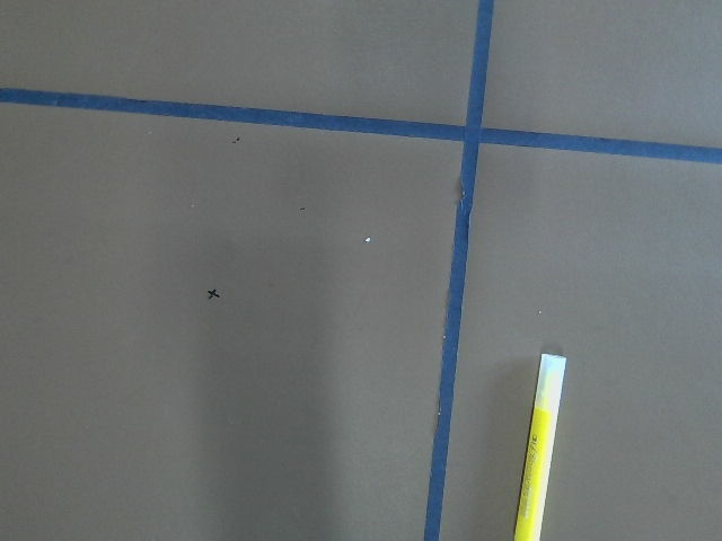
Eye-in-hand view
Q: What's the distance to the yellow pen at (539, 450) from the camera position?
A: Estimated at 353 millimetres.
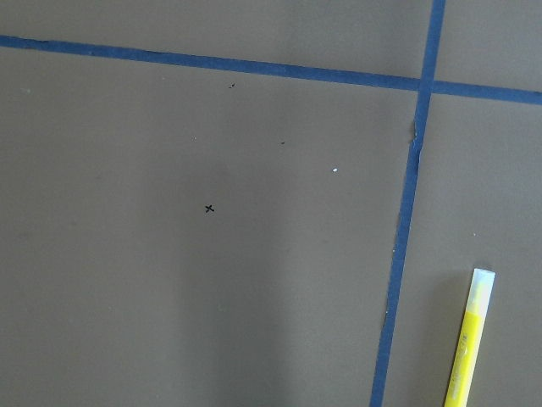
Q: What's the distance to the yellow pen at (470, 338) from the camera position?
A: Estimated at 325 millimetres.
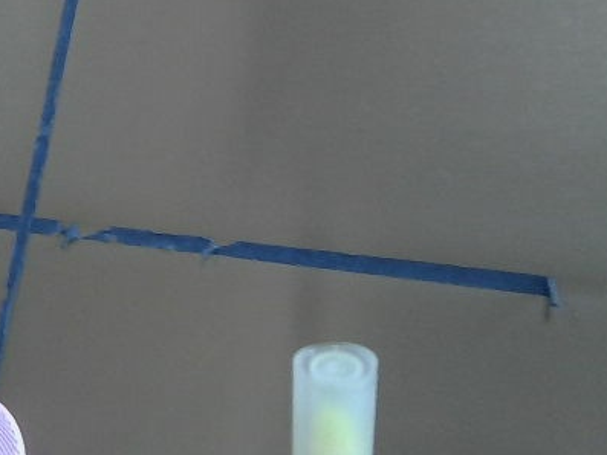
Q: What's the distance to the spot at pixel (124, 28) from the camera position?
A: Estimated at 447 millimetres.
